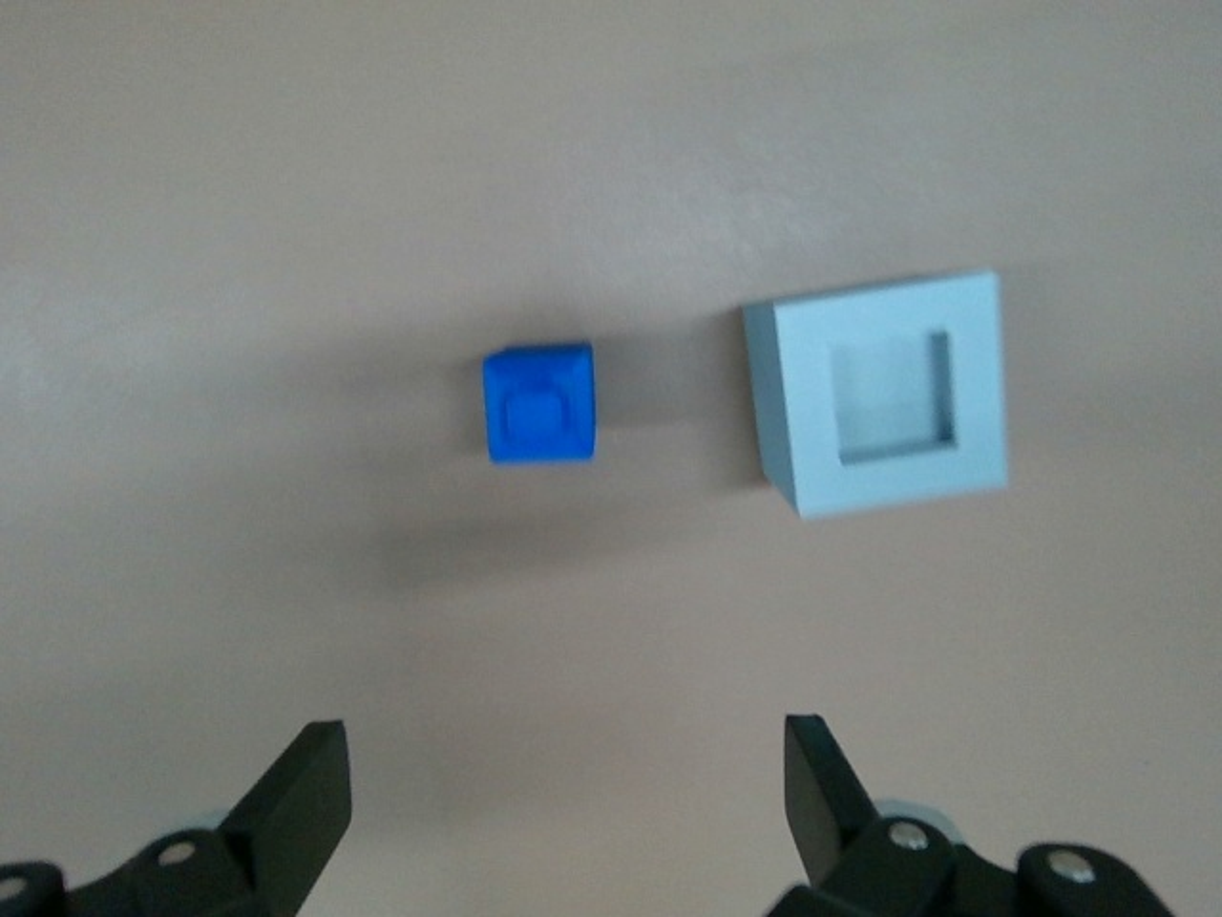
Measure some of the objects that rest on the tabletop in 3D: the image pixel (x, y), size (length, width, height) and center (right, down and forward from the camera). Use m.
- light blue square block: [871, 396]; [0.095, 0.090, 0.079]; [0.114, -0.032, 0.338] m

